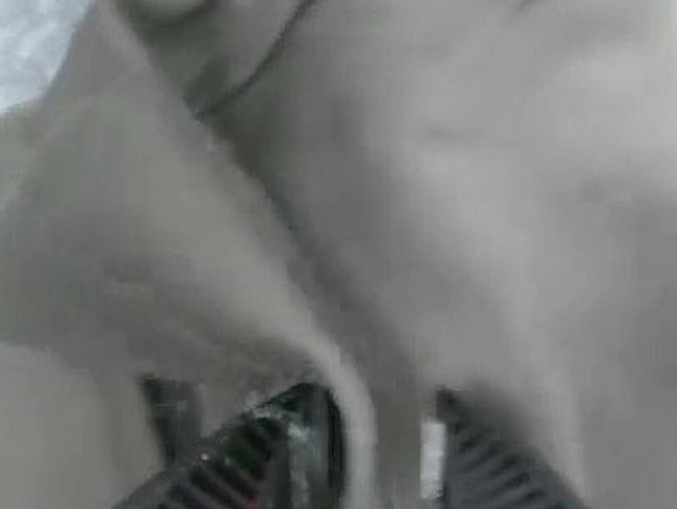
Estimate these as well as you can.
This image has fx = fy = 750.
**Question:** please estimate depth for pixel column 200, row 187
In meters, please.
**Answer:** Its depth is about 0.137 meters.

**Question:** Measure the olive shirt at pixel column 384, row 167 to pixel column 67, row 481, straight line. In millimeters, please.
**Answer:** That's roughly 82 millimeters.

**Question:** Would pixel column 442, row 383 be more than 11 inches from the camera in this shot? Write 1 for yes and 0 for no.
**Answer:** 0

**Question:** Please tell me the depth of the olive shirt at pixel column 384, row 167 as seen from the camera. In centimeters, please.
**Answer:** 14.0 centimeters.

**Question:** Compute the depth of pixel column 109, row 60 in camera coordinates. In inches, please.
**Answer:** The camera is 5.4 inches from pixel column 109, row 60.

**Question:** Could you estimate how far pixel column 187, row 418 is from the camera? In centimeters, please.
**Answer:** 14.2 centimeters from the camera.

